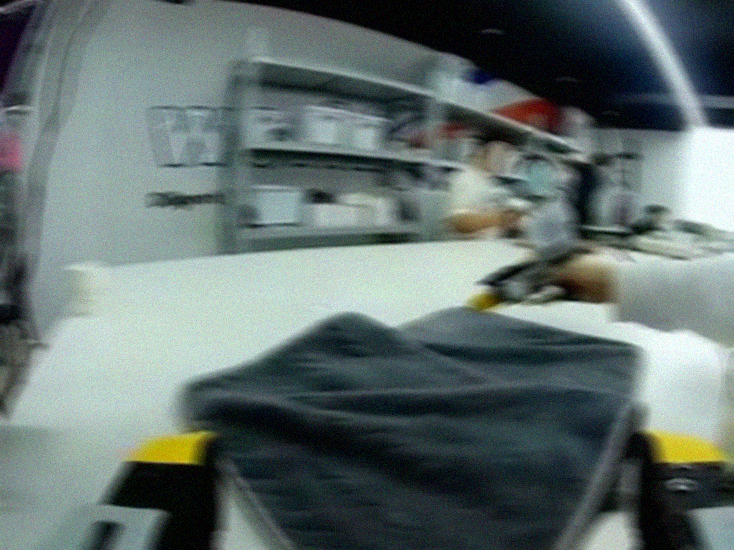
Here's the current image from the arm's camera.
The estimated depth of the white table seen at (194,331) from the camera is 0.48 meters.
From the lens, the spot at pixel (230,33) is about 2.27 meters away.
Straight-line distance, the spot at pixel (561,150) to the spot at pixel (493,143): 3.07 meters.
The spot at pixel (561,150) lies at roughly 4.11 meters from the camera.
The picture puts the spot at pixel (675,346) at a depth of 0.41 meters.
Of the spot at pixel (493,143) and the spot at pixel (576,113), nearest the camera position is the spot at pixel (493,143).
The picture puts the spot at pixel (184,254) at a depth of 2.51 meters.
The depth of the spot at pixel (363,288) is 0.75 meters.
